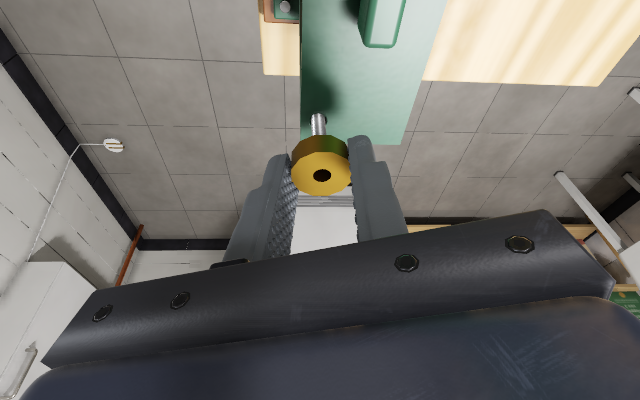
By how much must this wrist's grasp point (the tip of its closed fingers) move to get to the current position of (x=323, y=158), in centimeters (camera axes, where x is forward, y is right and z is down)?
(-1.8, 0.0, 0.0)

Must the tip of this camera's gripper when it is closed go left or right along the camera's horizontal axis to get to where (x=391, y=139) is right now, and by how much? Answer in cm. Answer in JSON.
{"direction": "right", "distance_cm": 4.3}

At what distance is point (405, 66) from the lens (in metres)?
0.153

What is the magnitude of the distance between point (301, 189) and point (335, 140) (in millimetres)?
29

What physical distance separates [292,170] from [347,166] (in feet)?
0.084

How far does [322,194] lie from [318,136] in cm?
3.0

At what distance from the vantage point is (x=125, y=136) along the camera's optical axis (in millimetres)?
1387

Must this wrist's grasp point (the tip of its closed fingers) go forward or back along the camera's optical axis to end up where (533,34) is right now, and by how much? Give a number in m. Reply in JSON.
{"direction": "forward", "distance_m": 0.192}

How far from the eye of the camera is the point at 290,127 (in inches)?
54.81

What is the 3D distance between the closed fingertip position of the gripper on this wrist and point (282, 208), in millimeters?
42

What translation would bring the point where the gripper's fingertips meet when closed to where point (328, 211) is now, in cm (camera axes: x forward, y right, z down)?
(136.0, 4.1, 7.5)

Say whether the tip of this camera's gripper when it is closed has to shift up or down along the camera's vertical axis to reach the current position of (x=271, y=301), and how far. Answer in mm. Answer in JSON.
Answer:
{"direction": "down", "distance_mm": 39}

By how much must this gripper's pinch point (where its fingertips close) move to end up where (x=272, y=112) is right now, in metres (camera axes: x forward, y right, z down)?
(1.173, -0.206, -0.359)

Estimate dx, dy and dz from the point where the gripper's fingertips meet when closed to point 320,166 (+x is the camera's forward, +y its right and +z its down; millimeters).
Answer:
(-14, -1, 3)

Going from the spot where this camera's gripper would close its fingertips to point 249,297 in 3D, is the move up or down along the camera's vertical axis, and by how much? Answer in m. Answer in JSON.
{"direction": "down", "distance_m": 0.039}

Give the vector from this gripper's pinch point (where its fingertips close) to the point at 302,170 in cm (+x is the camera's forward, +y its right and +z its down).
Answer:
(-1.3, -0.9, 0.5)

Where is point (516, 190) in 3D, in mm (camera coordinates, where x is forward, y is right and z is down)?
(1809, 1156, -56)

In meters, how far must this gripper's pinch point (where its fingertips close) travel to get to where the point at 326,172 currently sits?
0.006

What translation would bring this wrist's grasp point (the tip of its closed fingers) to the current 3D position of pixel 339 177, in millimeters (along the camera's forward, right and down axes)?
(-8, 8, 8)

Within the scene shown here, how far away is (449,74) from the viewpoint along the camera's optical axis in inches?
14.93
